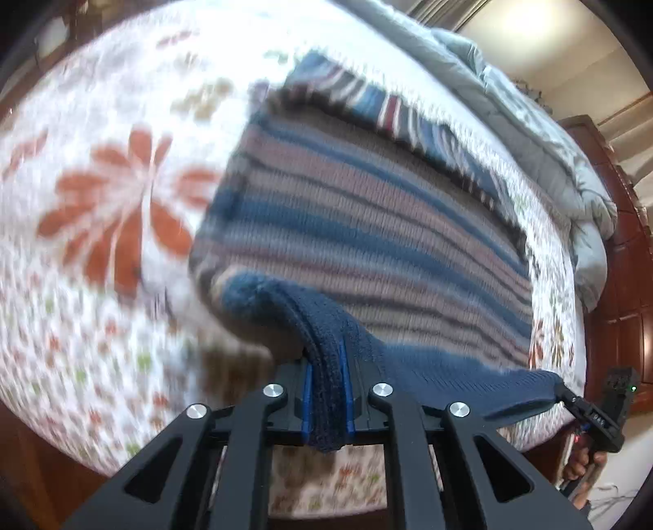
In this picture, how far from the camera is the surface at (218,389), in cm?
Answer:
Roughly 14.9 cm from the viewpoint.
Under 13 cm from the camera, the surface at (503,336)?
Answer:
No.
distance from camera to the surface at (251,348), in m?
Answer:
About 0.168 m.
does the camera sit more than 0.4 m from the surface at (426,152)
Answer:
No.
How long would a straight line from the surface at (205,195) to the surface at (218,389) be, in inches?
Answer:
Around 5.9 in, point to point.
